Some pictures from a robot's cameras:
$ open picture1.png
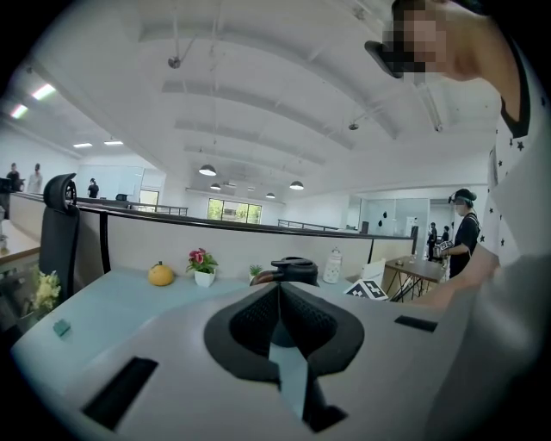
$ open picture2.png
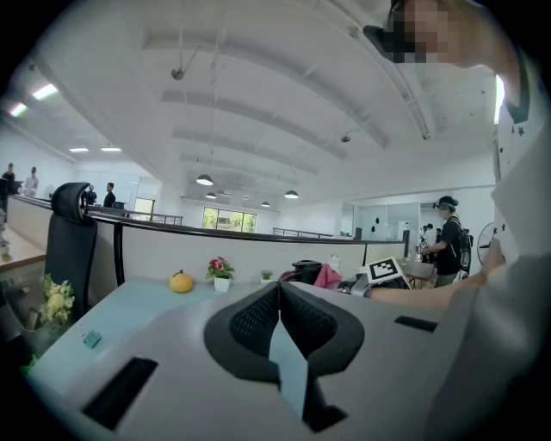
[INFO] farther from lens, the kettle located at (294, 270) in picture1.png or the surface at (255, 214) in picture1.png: surface at (255, 214) in picture1.png
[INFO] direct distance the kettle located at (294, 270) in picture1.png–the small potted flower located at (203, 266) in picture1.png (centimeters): 37.1
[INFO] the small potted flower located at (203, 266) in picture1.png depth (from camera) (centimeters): 44.8
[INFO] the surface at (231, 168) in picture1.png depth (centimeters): 536.8
